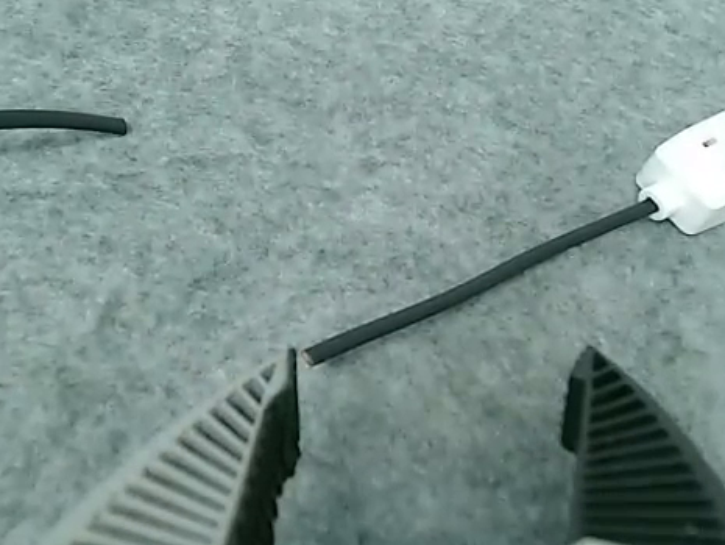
(1) Camera-to-spot at pixel (429, 267) range in cm?
Solution: 20.1
(2) Estimate, in the real 3D scene, the distance from the spot at pixel (206, 253) to the spot at pixel (364, 536). (in cm)
Solution: 8.3
(3) What is the depth value of the spot at pixel (364, 536) in cm?
Solution: 15.9
(4) The spot at pixel (697, 403): less than 8.9 cm from camera? Answer yes or no.
Solution: No
